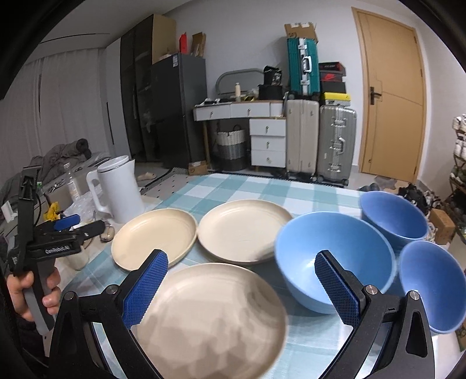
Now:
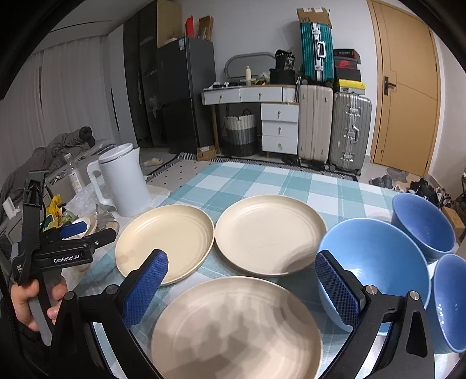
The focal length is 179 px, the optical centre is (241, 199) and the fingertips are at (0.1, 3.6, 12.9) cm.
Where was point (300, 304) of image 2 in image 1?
[270, 288]
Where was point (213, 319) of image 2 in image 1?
[192, 301]
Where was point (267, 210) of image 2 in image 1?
[246, 212]
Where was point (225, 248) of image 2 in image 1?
[206, 242]
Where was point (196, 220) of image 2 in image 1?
[182, 221]
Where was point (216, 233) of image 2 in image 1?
[199, 230]
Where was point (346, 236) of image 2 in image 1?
[305, 227]
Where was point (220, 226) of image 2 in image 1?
[202, 225]
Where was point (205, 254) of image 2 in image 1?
[188, 247]
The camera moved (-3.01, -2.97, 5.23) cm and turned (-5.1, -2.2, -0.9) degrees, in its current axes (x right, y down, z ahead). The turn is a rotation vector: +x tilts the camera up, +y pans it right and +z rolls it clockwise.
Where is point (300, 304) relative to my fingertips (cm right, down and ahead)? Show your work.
Match in image 1: (270, 288)
Lens distortion: too large to triangulate
Estimated depth ≈ 18.0 cm
Right of the camera ≈ 7.1 cm
Down from the camera ≈ 12.6 cm
Offset = (right, down, depth) − fingertips = (7.1, 12.6, 18.0) − (0.1, 3.6, 12.9) = (7.0, 9.0, 5.1) cm
Between the fingers? no
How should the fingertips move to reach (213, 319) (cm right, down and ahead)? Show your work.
Match in image 1: (192, 301)
Lens distortion: too large to triangulate
Estimated depth ≈ 18.8 cm
Right of the camera ≈ -3.6 cm
Down from the camera ≈ 15.3 cm
Offset = (right, down, depth) − fingertips = (-3.6, 15.3, 18.8) − (0.1, 3.6, 12.9) = (-3.7, 11.7, 5.9) cm
Between the fingers? no
